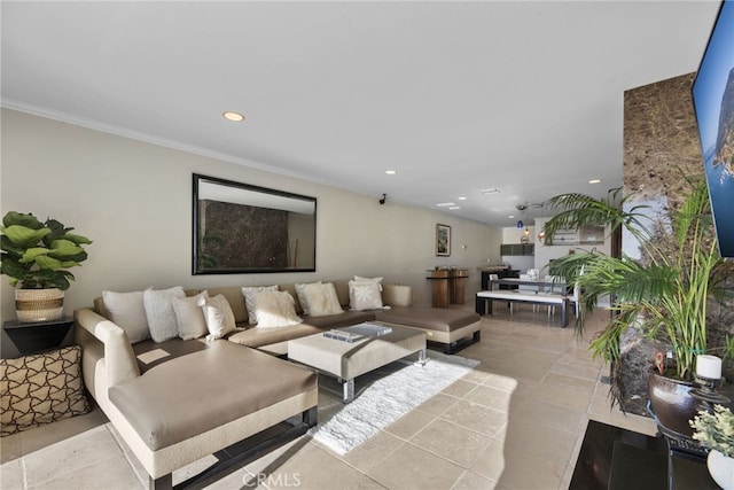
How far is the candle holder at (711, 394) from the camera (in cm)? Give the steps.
Edges: (689, 393), (733, 393)
Actual size ~ 24.4 cm
Apparent size = 733 - 689 = 44 px
Focal length ~ 310 px
Distance from the camera = focal length * actual size / apparent size = 310 * 24.4 / 44 = 171.9 cm
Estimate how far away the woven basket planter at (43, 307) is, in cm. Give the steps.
Edges: (15, 305), (63, 305)
Actual size ~ 35.8 cm
Apparent size = 63 - 15 = 48 px
Distance from the camera = focal length * actual size / apparent size = 310 * 35.8 / 48 = 231.2 cm
